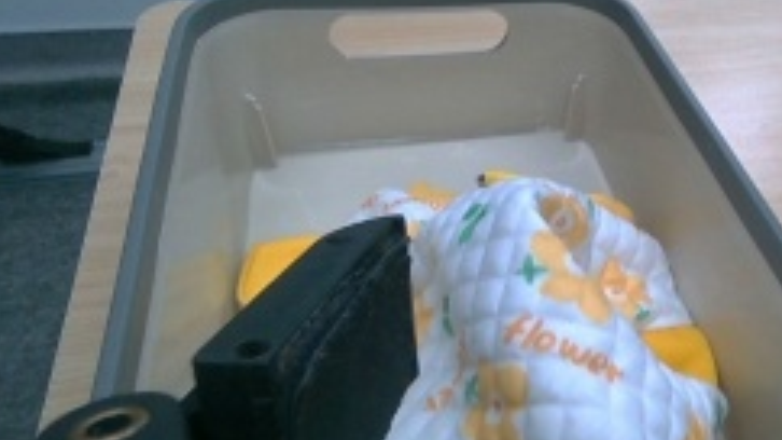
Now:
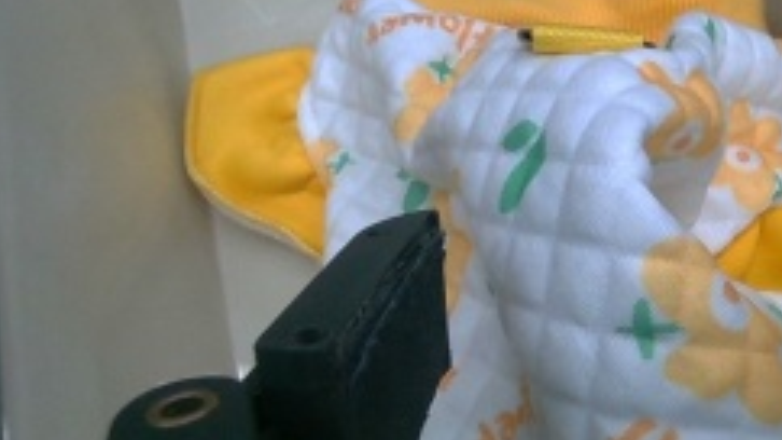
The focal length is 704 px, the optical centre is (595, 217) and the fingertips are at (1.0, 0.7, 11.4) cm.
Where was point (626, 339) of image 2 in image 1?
[520, 276]
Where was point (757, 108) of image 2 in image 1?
[626, 268]
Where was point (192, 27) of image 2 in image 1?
[253, 224]
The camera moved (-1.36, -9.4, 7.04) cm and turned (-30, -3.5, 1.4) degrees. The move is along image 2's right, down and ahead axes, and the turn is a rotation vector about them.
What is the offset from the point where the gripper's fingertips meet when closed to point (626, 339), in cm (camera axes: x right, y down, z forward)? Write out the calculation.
Same point in image 1: (520, 276)
Lens distortion: small
Corrected for the turn = (520, 276) rotated by (30, 3.5, -1.4) degrees = (556, -112)
Parallax in y = -112 − 339 = -451 px
Pixels from centre = -112 − 217 = -329 px
Depth = (focal length × move down − pixels from centre × move ahead) / parallax = (704 × (-9.4) − (-329) × 7.04) / (-451) = (-6617.6 − (-2316.16)) / (-451) = -4301.44 / (-451) = 9.5 cm
Right of the camera = (x − centre x) × depth / focal length = (626 − 595) × 9.5 / 704 = 0.4 cm
Down from the camera = (y − centre y) × depth / focal length = (339 − 217) × 9.5 / 704 = 1.6 cm
Offset = (right, down, depth) − fingertips = (0.4, 1.6, 9.5) − (1.0, 0.7, 11.4) = (-0.6, 0.9, -1.9) cm
Between the fingers? yes
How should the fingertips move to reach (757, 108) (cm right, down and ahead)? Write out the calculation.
Same point in image 1: (626, 268)
Lens distortion: small
Corrected for the turn = (626, 268) rotated by (30, 3.5, -1.4) degrees = (672, -127)
Parallax in y = -127 − 108 = -235 px
Pixels from centre = -127 − 217 = -344 px
Depth = (focal length × move down − pixels from centre × move ahead) / parallax = (704 × (-9.4) − (-344) × 7.04) / (-235) = (-6617.6 − (-2421.76)) / (-235) = -4195.84 / (-235) = 17.9 cm
Right of the camera = (x − centre x) × depth / focal length = (757 − 595) × 17.9 / 704 = 4.1 cm
Down from the camera = (y − centre y) × depth / focal length = (108 − 217) × 17.9 / 704 = -2.8 cm
Offset = (right, down, depth) − fingertips = (4.1, -2.8, 17.9) − (1.0, 0.7, 11.4) = (3.1, -3.5, 6.5) cm
Between the fingers? no
